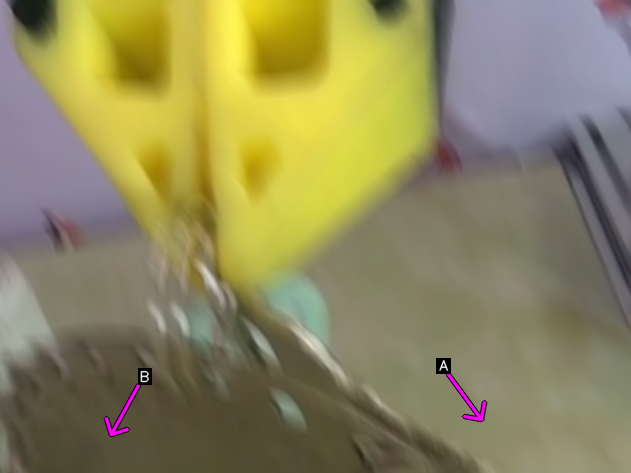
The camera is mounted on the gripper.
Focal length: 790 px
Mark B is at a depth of 13.1 cm.
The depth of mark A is 40.6 cm.
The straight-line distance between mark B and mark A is 30.6 cm.
